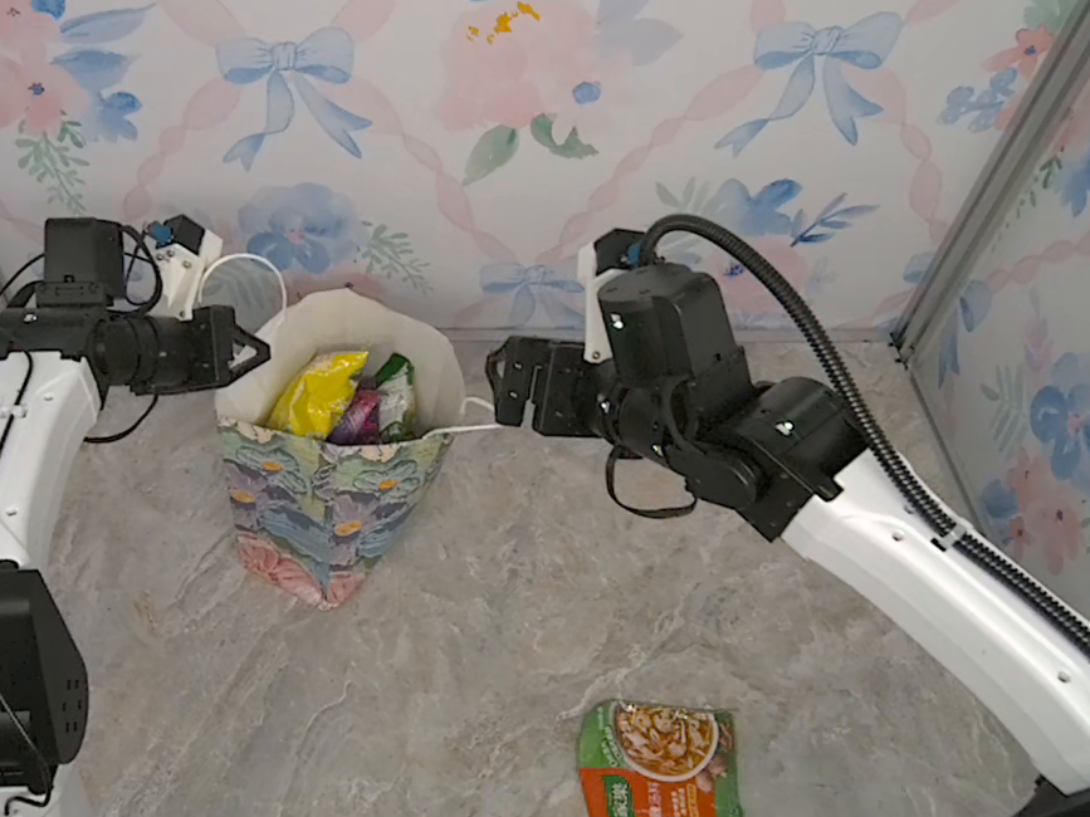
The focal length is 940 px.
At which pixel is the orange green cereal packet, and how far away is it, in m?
(646, 771), 0.867 m
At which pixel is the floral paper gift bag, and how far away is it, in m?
(316, 519), 0.874 m
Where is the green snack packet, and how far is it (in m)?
(396, 382), 0.940 m
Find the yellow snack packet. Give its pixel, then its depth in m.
(313, 404), 0.860 m
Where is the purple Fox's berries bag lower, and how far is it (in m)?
(360, 425), 0.893 m
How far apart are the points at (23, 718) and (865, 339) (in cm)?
114.8
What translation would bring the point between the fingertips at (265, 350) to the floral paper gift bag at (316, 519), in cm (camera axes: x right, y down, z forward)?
4.7, 15.8, 0.1
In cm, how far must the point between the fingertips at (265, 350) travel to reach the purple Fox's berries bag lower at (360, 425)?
11.3
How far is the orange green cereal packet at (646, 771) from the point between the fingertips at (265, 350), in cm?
52.5
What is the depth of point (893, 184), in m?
1.097
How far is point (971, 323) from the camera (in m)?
1.156
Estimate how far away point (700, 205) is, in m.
1.125
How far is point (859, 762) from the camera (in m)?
0.884
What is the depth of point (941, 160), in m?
1.069
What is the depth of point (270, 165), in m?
1.077
